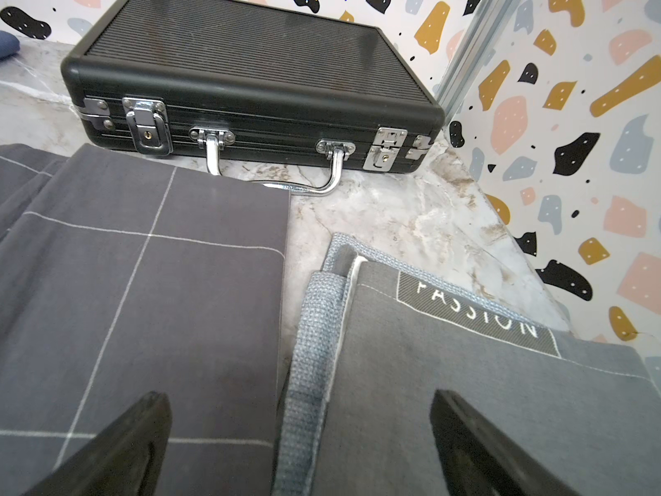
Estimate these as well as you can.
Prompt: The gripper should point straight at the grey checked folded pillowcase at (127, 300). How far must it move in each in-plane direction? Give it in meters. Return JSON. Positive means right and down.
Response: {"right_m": -0.088, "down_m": -0.004}

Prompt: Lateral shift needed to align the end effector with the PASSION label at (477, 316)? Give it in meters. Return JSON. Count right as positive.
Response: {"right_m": 0.118}

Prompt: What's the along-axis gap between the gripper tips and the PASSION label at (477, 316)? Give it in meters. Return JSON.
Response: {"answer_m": 0.089}

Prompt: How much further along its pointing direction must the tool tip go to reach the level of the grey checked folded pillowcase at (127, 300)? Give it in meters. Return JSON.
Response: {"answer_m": 0.049}

